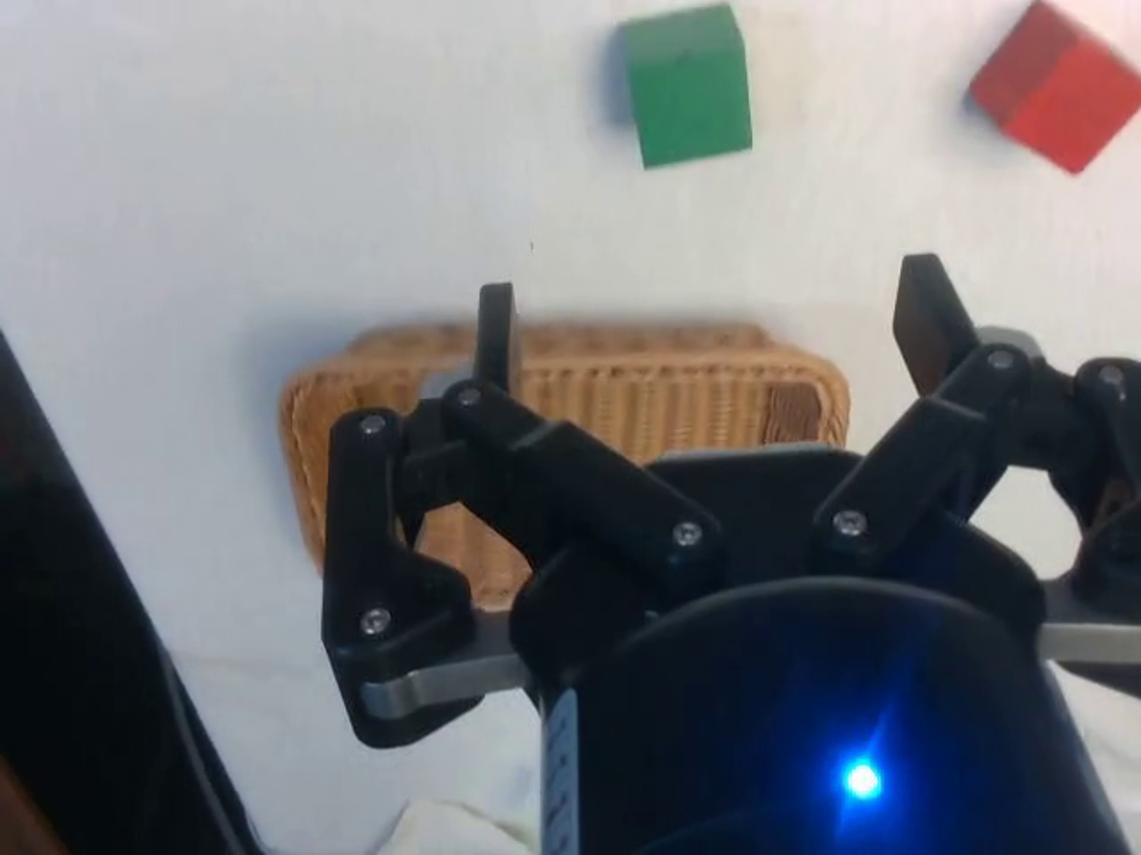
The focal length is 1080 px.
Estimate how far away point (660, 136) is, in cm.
48.6
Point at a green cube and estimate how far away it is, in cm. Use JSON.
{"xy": [689, 86], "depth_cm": 47.1}
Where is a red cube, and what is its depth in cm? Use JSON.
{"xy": [1063, 86], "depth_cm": 47.3}
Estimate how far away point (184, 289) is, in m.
0.584
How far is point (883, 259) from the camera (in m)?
0.585
